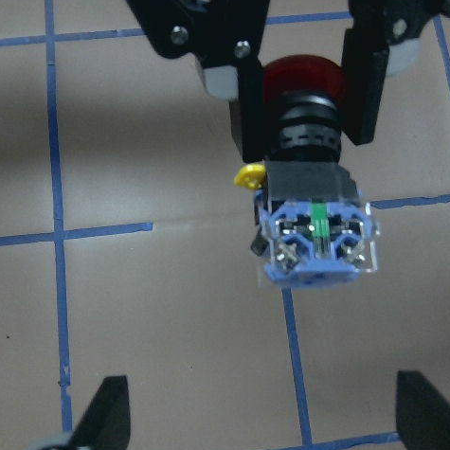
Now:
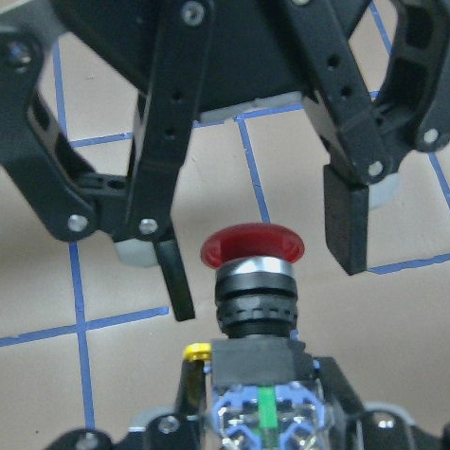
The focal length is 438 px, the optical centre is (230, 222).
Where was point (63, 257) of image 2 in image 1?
[45, 160]
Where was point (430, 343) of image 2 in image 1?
[423, 284]
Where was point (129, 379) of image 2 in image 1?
[106, 293]
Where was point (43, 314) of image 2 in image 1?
[18, 218]
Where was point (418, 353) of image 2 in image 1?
[408, 293]
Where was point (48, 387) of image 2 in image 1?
[21, 293]
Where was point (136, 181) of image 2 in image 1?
moved
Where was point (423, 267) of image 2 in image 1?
[427, 206]
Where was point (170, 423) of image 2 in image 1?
on the gripper
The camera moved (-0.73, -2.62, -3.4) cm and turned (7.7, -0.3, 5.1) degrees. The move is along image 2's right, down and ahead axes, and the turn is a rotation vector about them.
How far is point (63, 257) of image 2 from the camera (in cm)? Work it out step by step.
Match in image 1: (45, 160)
Lens distortion: small
Without the rotation = (45, 160) rotated by (-7.7, 0.3, -5.1) degrees = (47, 236)
Shift in y = 236 - 257 = -21 px
Pixels from centre = 236 - 222 = 14 px
Depth = (focal length * move down - pixels from centre * move ahead) / shift = (438 * (-2.62) - 14 * (-3.4)) / (-21) = (-1147.56 - (-47.6)) / (-21) = -1099.96 / (-21) = 52.4 cm
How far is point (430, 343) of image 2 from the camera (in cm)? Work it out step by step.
Match in image 1: (423, 284)
Lens distortion: small
Without the rotation = (423, 284) rotated by (-7.7, 0.3, -5.1) degrees = (438, 327)
Shift in y = 327 - 343 = -16 px
Pixels from centre = 327 - 222 = 105 px
Depth = (focal length * move down - pixels from centre * move ahead) / shift = (438 * (-2.62) - 105 * (-3.4)) / (-16) = (-1147.56 - (-357)) / (-16) = -790.56 / (-16) = 49.4 cm
